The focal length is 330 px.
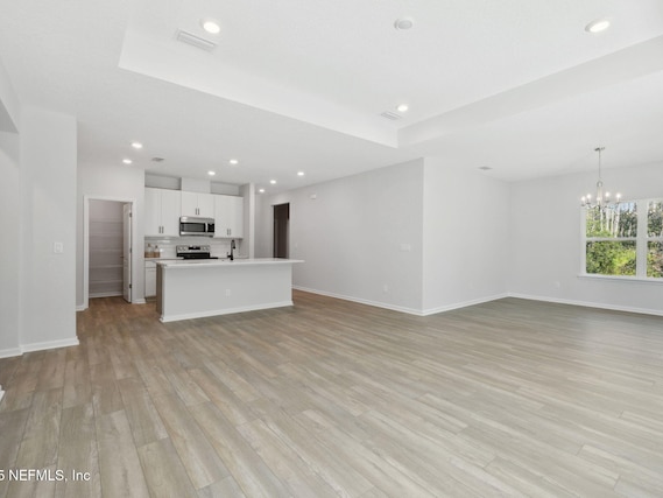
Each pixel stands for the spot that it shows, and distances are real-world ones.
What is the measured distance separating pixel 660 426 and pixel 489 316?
3.39 meters

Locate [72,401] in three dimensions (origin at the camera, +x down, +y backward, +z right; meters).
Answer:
(1.17, -2.51, -1.98)

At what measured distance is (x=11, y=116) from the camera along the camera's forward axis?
3093 mm

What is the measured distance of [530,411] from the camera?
2.43 meters

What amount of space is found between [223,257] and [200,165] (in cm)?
281

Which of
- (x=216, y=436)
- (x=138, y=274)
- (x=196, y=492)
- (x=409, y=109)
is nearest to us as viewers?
(x=196, y=492)

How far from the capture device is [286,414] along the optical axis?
235 centimetres

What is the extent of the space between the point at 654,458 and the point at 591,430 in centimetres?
32

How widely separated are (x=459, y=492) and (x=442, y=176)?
205 inches

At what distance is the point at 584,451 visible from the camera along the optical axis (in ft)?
6.37

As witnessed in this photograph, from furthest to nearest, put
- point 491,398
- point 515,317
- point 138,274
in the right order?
point 138,274, point 515,317, point 491,398

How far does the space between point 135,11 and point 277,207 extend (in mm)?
8042

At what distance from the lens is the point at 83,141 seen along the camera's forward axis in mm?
4837

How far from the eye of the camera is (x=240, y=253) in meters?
8.57

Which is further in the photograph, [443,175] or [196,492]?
[443,175]

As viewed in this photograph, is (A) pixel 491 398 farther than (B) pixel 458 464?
Yes

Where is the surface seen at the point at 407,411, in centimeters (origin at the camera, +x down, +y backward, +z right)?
(120, -241, 56)

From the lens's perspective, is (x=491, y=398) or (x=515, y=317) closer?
(x=491, y=398)

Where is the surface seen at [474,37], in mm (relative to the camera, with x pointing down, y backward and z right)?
(-1787, -2747, 1217)

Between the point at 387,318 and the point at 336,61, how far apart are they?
3794 millimetres

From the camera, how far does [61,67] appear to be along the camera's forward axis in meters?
2.85

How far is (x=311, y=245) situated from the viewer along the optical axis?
8146mm

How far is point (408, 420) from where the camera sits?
2279 mm
